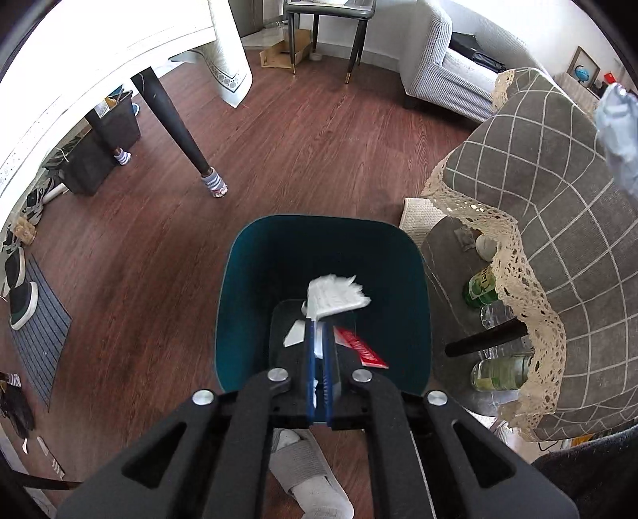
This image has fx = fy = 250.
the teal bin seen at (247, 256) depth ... 0.300 m
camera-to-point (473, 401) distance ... 0.340 m
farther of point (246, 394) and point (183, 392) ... point (183, 392)
